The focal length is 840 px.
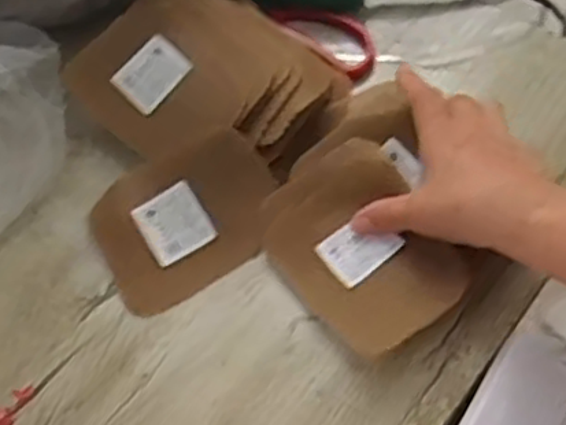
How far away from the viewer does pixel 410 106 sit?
1.792 ft

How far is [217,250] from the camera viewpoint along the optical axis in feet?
1.868

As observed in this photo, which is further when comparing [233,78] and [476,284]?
[233,78]

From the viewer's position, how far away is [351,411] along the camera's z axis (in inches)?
19.76

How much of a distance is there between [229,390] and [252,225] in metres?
0.113

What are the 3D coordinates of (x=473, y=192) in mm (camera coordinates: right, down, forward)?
(107, -11, 468)

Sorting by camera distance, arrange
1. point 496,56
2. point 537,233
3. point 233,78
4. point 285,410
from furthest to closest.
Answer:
point 496,56
point 233,78
point 285,410
point 537,233

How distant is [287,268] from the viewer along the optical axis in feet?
1.802

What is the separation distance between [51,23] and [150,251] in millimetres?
214

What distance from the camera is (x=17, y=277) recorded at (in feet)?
1.894

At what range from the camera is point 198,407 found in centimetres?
51.3

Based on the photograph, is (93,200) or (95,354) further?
(93,200)

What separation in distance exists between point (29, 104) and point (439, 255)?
30.1cm

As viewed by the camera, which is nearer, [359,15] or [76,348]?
[76,348]

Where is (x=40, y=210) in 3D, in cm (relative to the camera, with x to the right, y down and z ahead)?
(-17.3, -0.1, 61.1)

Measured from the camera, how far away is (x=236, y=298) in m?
0.547

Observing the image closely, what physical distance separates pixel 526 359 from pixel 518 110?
0.685ft

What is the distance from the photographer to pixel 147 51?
2.017 feet

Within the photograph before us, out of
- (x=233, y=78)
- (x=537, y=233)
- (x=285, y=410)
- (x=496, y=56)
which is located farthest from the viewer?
(x=496, y=56)

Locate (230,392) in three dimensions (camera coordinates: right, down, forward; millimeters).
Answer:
(-32, 110, 515)

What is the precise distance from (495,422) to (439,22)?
1.118 ft

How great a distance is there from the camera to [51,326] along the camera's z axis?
0.549 meters

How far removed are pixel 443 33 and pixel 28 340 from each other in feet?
1.273
